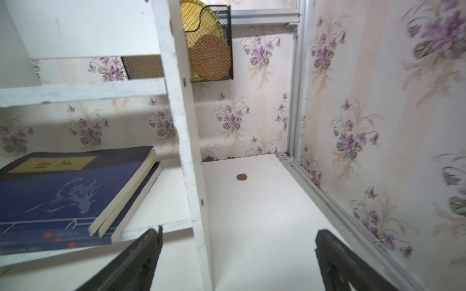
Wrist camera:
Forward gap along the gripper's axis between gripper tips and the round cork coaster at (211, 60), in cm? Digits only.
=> 39.7
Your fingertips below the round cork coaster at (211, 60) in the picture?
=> yes
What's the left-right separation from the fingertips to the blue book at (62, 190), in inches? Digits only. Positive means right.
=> -7.2
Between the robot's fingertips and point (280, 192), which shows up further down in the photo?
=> the robot's fingertips
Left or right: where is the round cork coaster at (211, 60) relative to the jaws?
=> left
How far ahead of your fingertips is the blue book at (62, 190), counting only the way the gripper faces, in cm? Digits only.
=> 7.0
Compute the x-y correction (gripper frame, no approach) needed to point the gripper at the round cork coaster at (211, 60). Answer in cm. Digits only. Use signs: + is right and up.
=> [-6.2, 8.2]
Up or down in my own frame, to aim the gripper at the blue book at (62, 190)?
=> down
